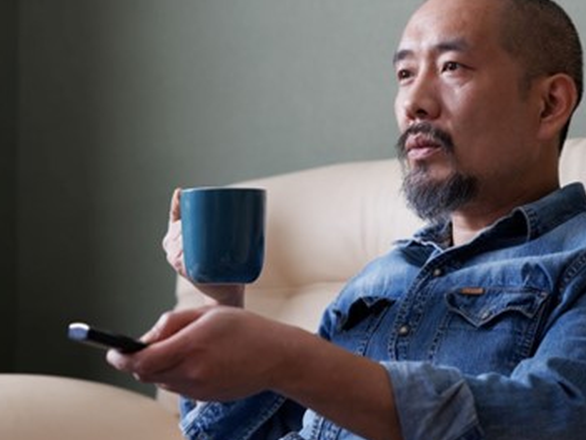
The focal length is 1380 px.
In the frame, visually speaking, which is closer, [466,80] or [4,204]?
[466,80]

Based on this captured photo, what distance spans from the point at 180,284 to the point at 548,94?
2.85ft

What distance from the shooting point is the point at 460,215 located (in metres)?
1.56

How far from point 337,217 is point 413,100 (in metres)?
0.47

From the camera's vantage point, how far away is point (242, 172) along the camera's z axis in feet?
8.73

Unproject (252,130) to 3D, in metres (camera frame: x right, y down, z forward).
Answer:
(-0.08, -0.17, 2.64)

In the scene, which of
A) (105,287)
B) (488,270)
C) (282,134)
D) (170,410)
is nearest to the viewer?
(488,270)

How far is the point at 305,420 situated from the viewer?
147cm

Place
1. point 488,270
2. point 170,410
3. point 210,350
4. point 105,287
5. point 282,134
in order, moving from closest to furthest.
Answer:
point 210,350 < point 488,270 < point 170,410 < point 282,134 < point 105,287

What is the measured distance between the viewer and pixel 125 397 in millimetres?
2039

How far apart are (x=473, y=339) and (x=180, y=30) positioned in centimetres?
163

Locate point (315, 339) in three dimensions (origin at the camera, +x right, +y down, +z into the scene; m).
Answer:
(0.02, 0.10, 1.14)

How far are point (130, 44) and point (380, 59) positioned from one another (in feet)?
2.75

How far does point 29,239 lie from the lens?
11.0 ft

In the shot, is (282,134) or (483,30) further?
(282,134)

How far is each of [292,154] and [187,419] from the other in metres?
1.10

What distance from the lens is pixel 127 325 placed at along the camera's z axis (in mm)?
2999

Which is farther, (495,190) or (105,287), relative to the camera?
(105,287)

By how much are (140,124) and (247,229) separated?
1.77m

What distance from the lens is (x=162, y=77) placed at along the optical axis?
290 centimetres

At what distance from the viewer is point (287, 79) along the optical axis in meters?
2.56

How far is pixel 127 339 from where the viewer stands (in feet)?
3.39

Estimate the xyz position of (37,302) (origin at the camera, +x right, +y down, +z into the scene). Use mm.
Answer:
(-615, 199, 3312)
